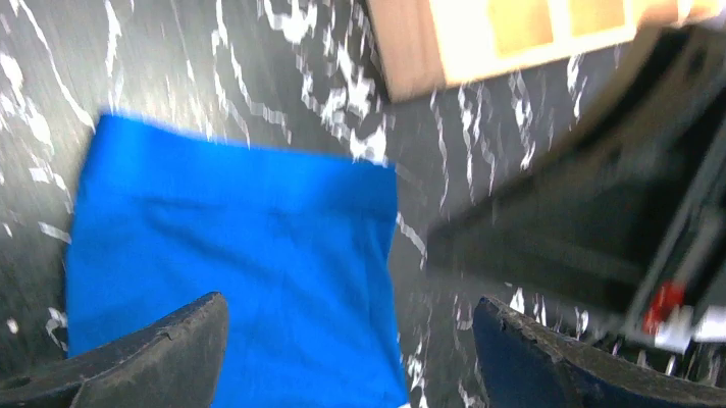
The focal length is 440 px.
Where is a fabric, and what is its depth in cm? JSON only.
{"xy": [260, 224], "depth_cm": 23.3}
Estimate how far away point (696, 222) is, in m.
0.14
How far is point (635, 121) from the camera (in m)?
0.14
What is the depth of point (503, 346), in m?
0.12
